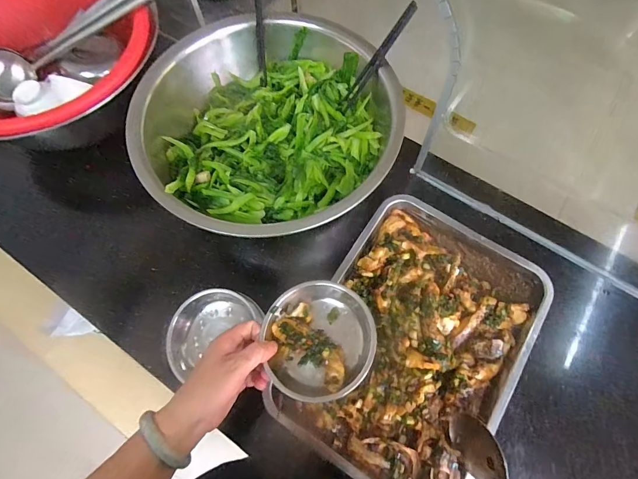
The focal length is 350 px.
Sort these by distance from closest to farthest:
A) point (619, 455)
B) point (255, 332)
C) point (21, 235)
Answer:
point (255, 332) → point (619, 455) → point (21, 235)

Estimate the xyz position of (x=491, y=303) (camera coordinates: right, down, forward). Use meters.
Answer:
(0.267, 0.097, 0.532)

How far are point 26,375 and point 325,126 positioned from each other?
1.462 metres

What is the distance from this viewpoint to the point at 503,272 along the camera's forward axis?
56.1 centimetres

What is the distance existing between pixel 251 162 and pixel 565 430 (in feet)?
2.097

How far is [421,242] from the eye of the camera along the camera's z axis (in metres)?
0.581

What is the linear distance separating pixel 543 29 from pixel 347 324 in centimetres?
250.0

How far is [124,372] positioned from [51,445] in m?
0.354

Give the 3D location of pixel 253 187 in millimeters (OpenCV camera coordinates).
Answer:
(-105, -84, 571)

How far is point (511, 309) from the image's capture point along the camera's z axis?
1.728ft

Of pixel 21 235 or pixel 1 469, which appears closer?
pixel 21 235

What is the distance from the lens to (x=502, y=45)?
209.9 cm

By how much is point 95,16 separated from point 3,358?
4.269 feet

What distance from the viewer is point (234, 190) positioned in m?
0.554

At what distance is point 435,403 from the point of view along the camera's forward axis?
0.491 m

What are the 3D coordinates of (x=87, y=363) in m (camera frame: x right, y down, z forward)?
(-0.907, 0.485, 1.416)

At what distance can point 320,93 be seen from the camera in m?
0.641

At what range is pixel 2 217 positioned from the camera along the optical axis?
63.7cm

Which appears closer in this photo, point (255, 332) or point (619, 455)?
point (255, 332)

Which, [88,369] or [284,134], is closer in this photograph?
[284,134]

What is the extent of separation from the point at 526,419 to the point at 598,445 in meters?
0.104

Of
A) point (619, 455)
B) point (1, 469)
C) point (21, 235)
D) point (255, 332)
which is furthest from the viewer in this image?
point (1, 469)

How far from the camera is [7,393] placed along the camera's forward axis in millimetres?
1326
